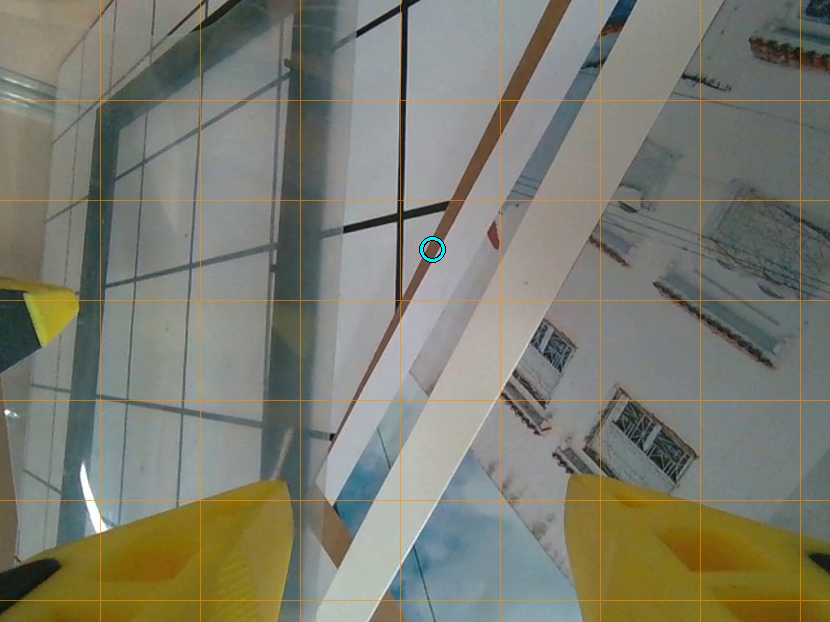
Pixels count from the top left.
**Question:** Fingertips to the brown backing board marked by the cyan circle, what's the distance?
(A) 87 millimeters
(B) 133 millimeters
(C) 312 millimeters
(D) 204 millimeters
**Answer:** (B) 133 millimeters

